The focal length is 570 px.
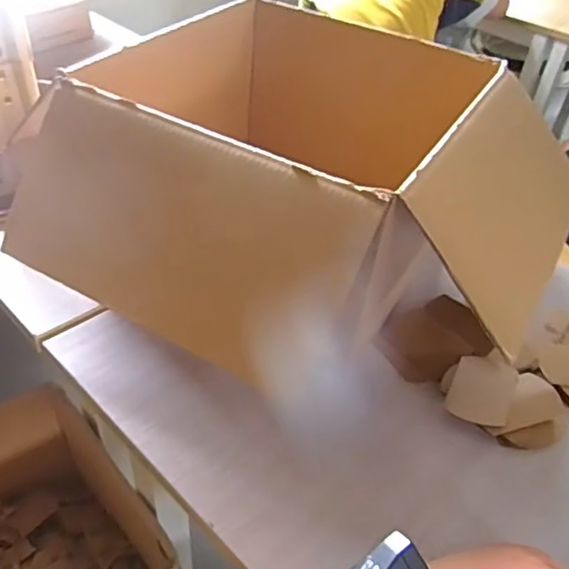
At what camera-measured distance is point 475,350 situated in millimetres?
624

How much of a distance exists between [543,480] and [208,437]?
31.5 cm

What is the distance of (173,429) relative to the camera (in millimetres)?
544

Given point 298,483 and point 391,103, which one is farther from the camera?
point 391,103

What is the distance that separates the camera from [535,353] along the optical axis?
0.63m

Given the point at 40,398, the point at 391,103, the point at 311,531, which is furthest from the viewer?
the point at 40,398

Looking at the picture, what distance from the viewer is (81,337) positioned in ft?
2.01

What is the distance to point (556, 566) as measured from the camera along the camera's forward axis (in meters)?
0.45

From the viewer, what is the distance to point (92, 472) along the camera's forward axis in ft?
3.21

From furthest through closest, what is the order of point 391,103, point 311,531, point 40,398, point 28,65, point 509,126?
point 40,398, point 391,103, point 28,65, point 509,126, point 311,531

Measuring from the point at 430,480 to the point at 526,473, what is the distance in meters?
0.09

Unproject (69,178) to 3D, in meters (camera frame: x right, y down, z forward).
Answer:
(-0.201, -0.098, 0.544)

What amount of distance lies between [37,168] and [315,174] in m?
0.28

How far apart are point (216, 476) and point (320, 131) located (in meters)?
0.59

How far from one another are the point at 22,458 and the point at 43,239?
0.56 metres

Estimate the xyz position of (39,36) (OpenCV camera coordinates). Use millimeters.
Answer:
(-524, -526, 1257)

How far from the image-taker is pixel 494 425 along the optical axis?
1.805ft

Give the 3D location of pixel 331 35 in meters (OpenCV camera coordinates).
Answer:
(0.064, -0.340, 0.809)

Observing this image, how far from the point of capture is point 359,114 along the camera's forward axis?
87.0cm

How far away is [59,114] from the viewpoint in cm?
55.6

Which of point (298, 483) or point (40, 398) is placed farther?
point (40, 398)

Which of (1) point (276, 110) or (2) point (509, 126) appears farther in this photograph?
(1) point (276, 110)

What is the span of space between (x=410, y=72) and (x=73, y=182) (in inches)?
18.82
